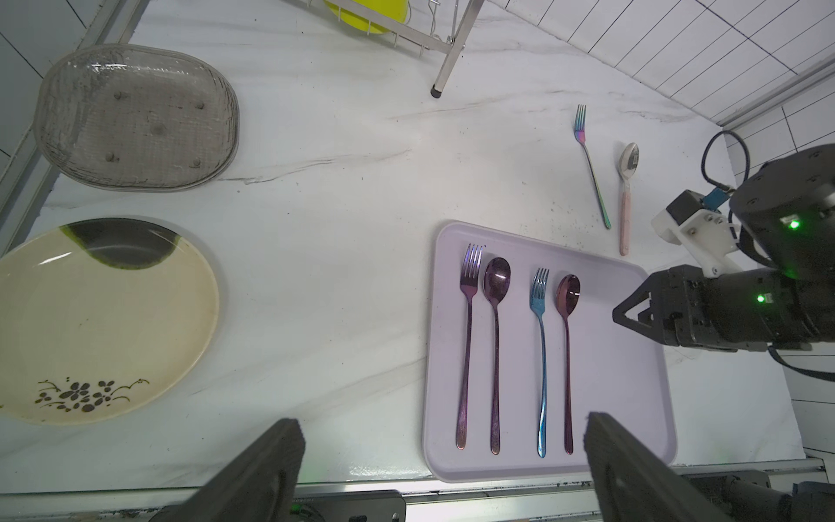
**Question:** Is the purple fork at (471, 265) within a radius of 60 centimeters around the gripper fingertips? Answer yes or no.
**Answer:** yes

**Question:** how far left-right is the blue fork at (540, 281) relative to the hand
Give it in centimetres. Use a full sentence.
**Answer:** The left-right offset of the blue fork at (540, 281) with respect to the end effector is 16.0 centimeters right.

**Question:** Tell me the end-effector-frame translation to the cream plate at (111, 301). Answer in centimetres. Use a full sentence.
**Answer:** The hand-frame displacement from the fingertips to the cream plate at (111, 301) is 26.1 centimeters left, 5.0 centimeters down and 14.0 centimeters forward.

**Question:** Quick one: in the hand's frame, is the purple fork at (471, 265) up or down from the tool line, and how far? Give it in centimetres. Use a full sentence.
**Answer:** The up/down move of the end effector in its own frame that lines it up with the purple fork at (471, 265) is 8.5 centimeters down.

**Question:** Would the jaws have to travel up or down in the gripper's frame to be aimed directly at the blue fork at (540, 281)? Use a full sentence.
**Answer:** For pointing at the blue fork at (540, 281), the required vertical shift in gripper coordinates is down.

